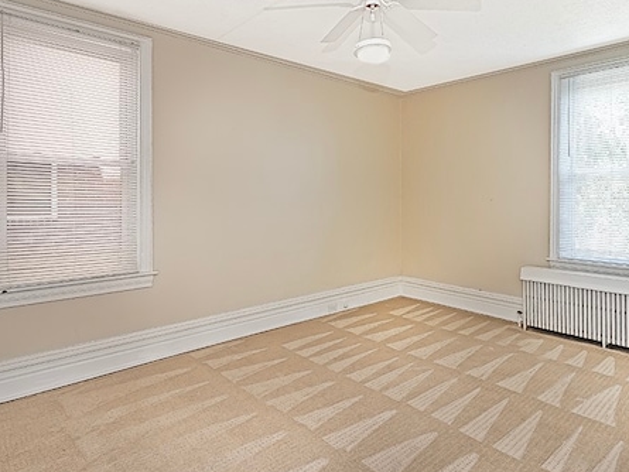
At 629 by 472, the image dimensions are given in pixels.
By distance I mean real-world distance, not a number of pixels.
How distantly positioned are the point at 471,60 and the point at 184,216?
303 cm

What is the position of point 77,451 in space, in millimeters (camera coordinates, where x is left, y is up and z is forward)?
(1212, -1109, 2411)

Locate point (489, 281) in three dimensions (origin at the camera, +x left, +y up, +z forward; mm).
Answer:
(-1928, -497, 4541)

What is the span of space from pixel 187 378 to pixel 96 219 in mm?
1326

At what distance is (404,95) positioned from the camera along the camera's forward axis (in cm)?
530

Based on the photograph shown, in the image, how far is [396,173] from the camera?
5394mm

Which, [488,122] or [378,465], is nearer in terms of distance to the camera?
[378,465]

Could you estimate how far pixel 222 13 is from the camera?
3.11m

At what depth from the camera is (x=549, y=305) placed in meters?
3.92

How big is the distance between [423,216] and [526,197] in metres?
1.32

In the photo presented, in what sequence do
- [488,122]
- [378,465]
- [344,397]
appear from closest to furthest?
1. [378,465]
2. [344,397]
3. [488,122]

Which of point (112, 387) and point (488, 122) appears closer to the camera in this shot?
point (112, 387)

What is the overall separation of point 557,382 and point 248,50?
3705 mm

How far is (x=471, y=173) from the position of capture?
4640mm

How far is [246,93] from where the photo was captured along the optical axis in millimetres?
3971

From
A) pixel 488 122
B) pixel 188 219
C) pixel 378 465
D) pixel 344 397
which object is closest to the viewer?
pixel 378 465

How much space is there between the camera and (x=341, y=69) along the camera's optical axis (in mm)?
4437

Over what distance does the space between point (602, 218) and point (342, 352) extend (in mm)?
2625

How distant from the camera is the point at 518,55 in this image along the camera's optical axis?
12.4 feet

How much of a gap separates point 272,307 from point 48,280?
1859 mm

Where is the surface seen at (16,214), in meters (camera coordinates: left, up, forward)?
(1.91, 0.15, 2.97)

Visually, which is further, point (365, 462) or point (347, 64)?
point (347, 64)

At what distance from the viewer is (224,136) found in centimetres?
386
